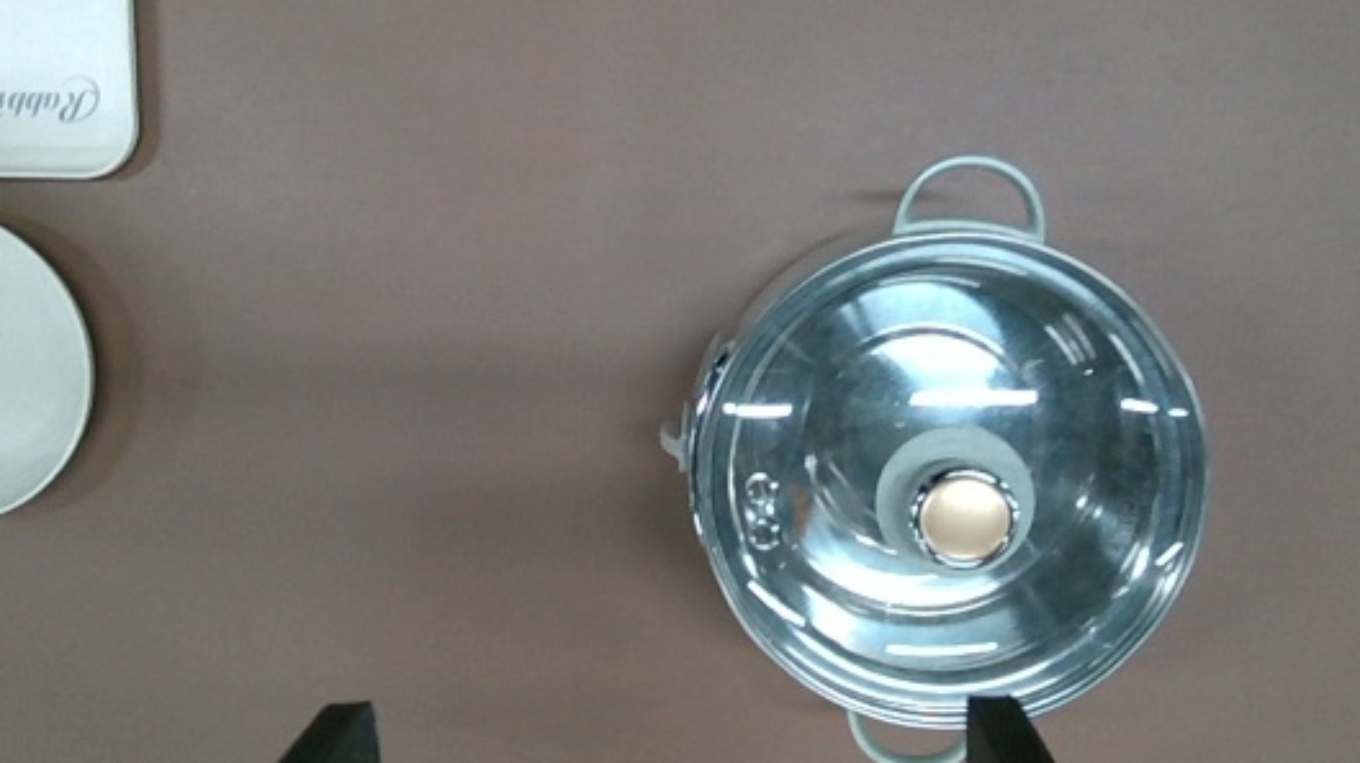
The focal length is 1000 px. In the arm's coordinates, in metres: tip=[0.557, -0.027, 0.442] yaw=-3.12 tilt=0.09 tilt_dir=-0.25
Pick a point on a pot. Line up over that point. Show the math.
Pot: at (955, 504)
Spot straight below the gripper: (770, 399)
Gap right in the picture ≈ 0.085 m
Gap up in the picture ≈ -0.034 m
Picture right, in the arm's axes = (cos(yaw), sin(yaw)) = (cos(-3.12), sin(-3.12)) = (-1.000, -0.022)
Picture up, in the arm's axes = (-sin(yaw), cos(yaw)) = (0.022, -1.000)
Move = gap right * picture right + gap up * picture up = 0.085 * (-1.000, -0.022) + (-0.034) * (0.022, -1.000) = (-0.086, 0.032) m
Goal = tip + move = (0.557, -0.027) + (-0.086, 0.032) = (0.471, 0.005) m
Length of the move = sqrt((-0.086)^2 + 0.032^2) = 0.092 m
Lined up before moving (within 0.02 m)? 0.092 >= 0.02, so no
